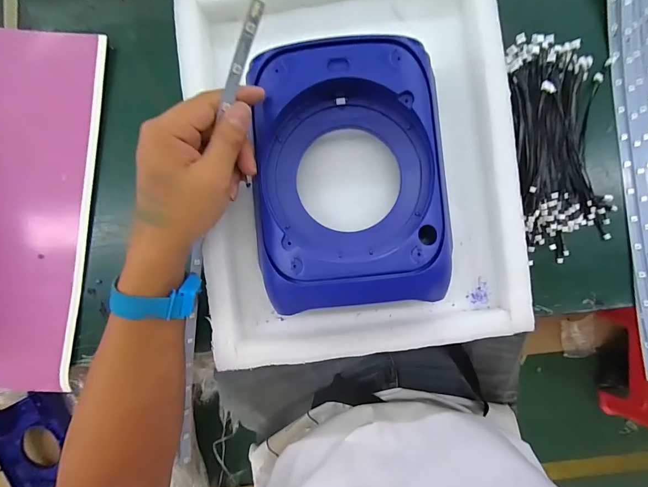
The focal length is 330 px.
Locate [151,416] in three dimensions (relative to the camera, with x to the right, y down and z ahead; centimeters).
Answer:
(-14.2, 14.4, 27.9)

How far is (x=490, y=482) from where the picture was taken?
10.29 inches

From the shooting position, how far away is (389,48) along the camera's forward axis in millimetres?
268

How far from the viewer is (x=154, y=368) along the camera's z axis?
0.277 metres

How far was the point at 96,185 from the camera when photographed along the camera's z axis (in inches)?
14.14

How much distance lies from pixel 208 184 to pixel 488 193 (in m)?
0.248

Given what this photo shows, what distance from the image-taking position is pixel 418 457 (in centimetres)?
30.6

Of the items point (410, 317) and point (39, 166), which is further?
point (39, 166)

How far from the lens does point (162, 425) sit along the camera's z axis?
0.956ft

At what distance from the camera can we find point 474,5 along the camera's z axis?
0.981ft

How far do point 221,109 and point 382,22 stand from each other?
0.196 m

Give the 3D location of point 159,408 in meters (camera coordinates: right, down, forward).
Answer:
(-0.138, 0.140, 0.285)

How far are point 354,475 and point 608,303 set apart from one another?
0.305 m

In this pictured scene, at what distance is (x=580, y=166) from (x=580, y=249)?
8.2cm

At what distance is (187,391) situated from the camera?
341 mm

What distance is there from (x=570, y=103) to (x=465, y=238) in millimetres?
173

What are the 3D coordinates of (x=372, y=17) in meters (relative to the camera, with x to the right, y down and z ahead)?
(0.049, -0.225, 0.330)

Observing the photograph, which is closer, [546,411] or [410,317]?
[410,317]

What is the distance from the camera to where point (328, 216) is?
1.027 ft

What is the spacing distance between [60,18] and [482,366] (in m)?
0.658

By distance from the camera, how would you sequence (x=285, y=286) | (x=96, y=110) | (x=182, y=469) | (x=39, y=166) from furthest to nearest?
(x=182, y=469), (x=39, y=166), (x=96, y=110), (x=285, y=286)

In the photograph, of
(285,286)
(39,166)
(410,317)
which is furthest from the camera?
(39,166)

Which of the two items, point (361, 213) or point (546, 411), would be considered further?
point (546, 411)
